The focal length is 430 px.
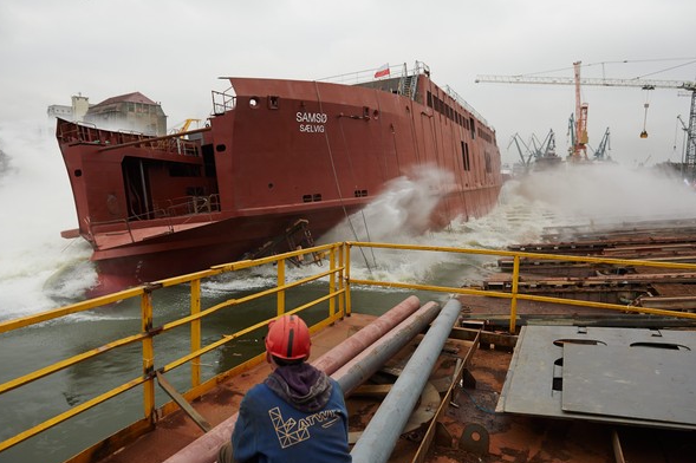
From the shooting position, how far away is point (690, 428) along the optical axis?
246cm

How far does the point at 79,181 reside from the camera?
11.8 metres

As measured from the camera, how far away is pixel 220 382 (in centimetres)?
385

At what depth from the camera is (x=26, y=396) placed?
252 inches

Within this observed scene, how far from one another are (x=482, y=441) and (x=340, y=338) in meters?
2.34

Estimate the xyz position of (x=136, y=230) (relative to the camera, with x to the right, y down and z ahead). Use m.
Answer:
(-5.72, -0.02, 11.67)

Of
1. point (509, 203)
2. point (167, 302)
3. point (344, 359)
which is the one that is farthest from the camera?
point (509, 203)

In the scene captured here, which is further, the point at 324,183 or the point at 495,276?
the point at 324,183

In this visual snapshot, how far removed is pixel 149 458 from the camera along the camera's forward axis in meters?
2.81

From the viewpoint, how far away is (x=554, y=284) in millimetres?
8382

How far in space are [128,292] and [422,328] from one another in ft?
10.1

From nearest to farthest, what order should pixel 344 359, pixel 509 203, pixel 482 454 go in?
1. pixel 482 454
2. pixel 344 359
3. pixel 509 203

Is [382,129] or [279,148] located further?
[382,129]

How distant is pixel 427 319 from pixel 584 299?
15.2 ft

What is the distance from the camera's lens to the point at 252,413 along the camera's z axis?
153 cm

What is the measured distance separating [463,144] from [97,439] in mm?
23940

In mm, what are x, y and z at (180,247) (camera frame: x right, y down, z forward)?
(-4414, 416, 11363)

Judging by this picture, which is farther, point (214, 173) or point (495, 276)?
point (214, 173)

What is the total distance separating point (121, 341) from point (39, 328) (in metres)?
8.85

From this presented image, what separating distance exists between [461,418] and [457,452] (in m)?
0.46

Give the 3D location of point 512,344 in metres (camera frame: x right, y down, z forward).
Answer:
(1.75, 1.20, 4.61)

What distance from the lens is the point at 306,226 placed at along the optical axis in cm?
1248

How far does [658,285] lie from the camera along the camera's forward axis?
7901mm
